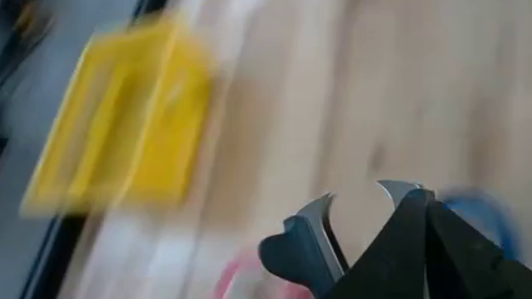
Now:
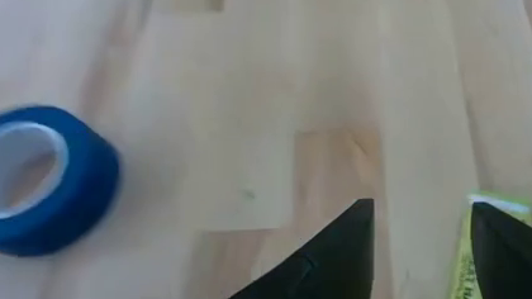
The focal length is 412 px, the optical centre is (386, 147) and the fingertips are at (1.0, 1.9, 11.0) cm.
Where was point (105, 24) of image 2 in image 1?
[469, 95]
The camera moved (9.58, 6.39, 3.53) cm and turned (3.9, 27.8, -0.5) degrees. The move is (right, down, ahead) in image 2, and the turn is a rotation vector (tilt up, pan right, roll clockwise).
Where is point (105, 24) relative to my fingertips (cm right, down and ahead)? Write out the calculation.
Match in image 1: (469, 95)
Lens distortion: small
Corrected for the turn = (469, 95) rotated by (-3.9, -27.8, 0.5) degrees = (265, 123)
Parallax in x = 265 - 105 = 160 px
Pixels from centre = 265 - 386 = -121 px
Depth = (focal length * move right - pixels from centre * move ahead) / parallax = (412 * 9.58 - (-121) * 3.53) / 160 = (3946.96 - (-427.13)) / 160 = 4374.09 / 160 = 27.3 cm
Right of the camera ~ -18.8 cm
Down from the camera ~ -8.3 cm
From the fingertips = (right, down, depth) - fingertips = (-18.8, -8.3, 27.3) - (1.0, 1.9, 11.0) = (-19.8, -10.2, 16.3) cm
Would closing now pinch that exact spot? no
